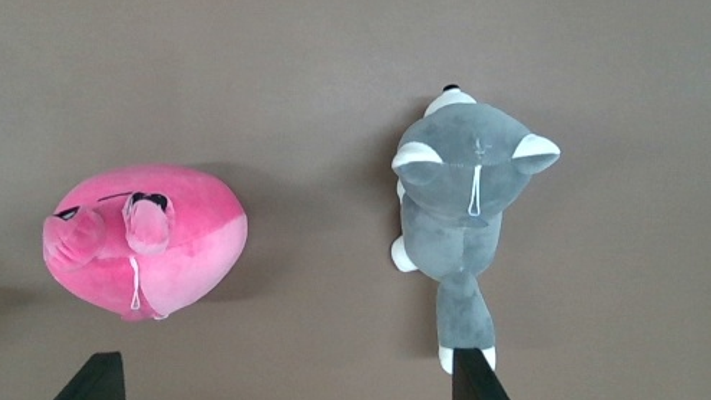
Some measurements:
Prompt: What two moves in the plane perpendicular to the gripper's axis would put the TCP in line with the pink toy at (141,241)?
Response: Go 5.0 inches to the left and 1.4 inches down.

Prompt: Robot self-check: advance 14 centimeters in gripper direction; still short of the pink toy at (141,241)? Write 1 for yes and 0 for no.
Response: 1

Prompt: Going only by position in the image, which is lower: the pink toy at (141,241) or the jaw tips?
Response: The jaw tips are lower in the image.

